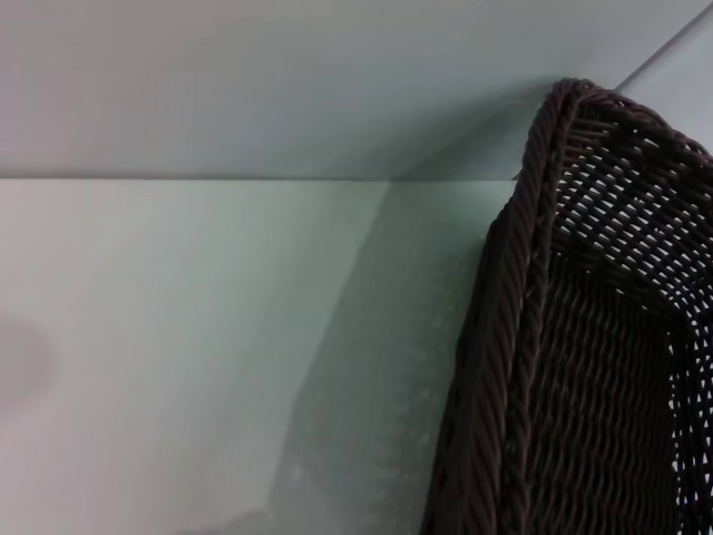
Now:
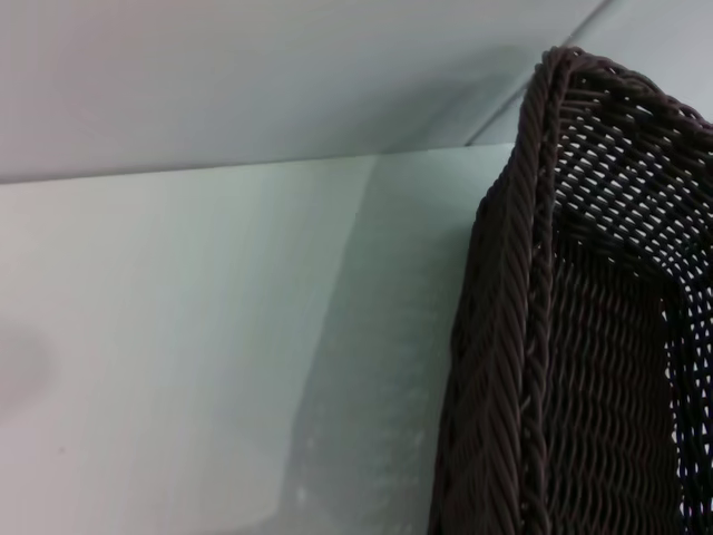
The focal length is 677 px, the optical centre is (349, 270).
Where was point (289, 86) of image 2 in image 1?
[330, 108]
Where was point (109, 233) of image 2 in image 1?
[157, 234]
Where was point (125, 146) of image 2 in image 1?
[177, 155]
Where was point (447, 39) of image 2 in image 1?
[478, 73]
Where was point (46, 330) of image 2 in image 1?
[97, 318]
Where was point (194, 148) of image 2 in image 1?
[238, 161]
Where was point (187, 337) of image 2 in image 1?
[223, 334]
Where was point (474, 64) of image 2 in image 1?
[500, 98]
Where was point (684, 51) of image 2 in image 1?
[698, 98]
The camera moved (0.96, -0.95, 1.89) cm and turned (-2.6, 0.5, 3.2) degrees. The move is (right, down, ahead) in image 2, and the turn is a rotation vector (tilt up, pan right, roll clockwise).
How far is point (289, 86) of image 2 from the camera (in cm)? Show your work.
Same point in image 1: (330, 108)
Lens distortion: small
Without the rotation = (330, 108) rotated by (2.6, -0.5, -3.2) degrees = (314, 77)
Disparity in x = 314 - 289 = 25 px
Pixels from centre = 314 - 349 = -35 px
Depth = (focal length * move right - pixels from centre * move ahead) / disparity = (677 * 0.96 - (-35) * 1.89) / 25 = (649.92 - (-66.15)) / 25 = 716.07 / 25 = 28.6 cm
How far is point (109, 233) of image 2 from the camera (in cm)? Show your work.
Same point in image 1: (157, 234)
Lens distortion: small
Without the rotation = (157, 234) rotated by (2.6, -0.5, -3.2) degrees = (147, 214)
Disparity in x = 147 - 109 = 38 px
Pixels from centre = 147 - 349 = -202 px
Depth = (focal length * move right - pixels from centre * move ahead) / disparity = (677 * 0.96 - (-202) * 1.89) / 38 = (649.92 - (-381.78)) / 38 = 1031.7 / 38 = 27.2 cm
